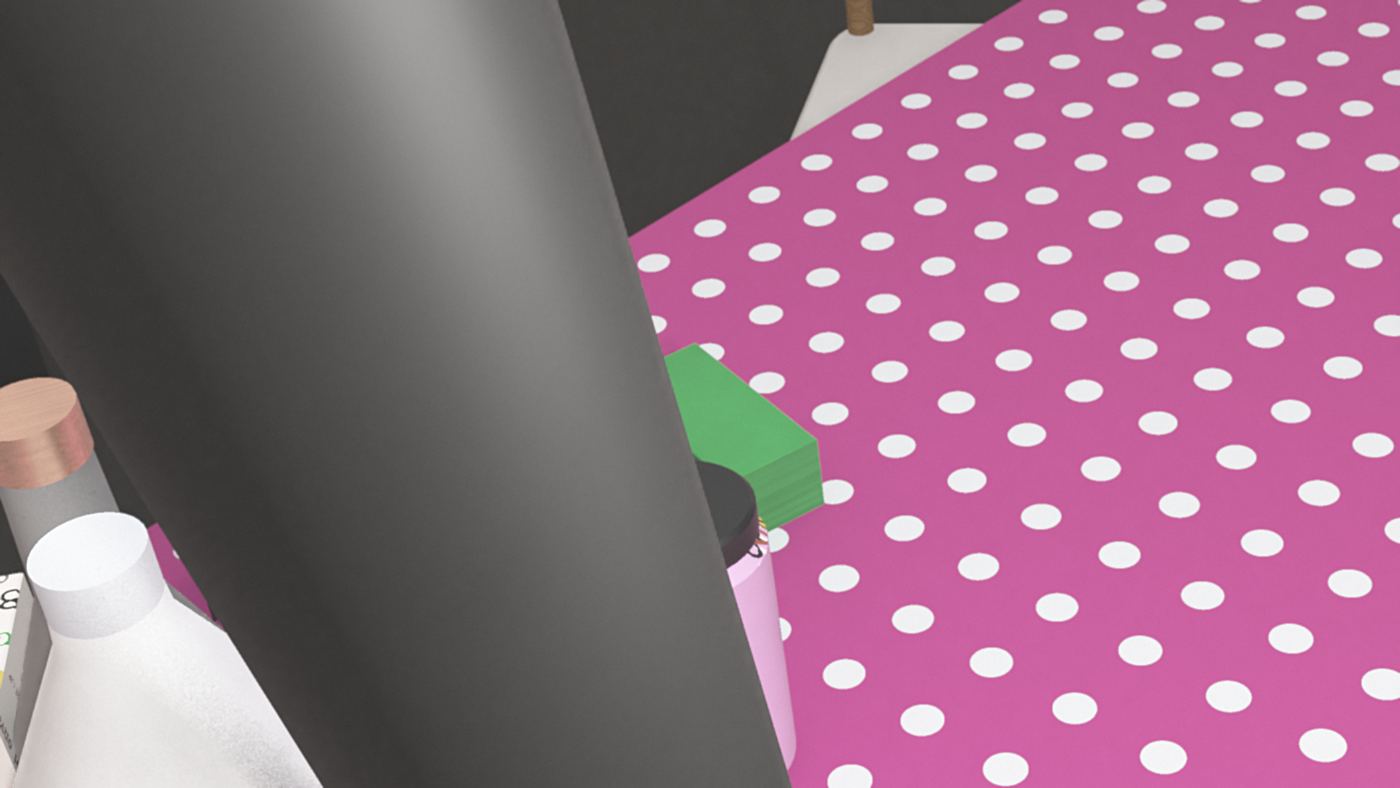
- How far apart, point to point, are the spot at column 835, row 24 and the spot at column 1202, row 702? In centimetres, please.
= 260.6
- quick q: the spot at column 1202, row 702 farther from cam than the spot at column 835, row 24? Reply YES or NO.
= NO
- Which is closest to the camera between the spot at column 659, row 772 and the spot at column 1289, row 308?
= spot at column 659, row 772
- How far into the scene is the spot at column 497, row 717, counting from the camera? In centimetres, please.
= 28.7
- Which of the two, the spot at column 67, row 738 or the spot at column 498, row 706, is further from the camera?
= spot at column 67, row 738
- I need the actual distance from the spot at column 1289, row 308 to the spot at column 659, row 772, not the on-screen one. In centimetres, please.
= 84.4
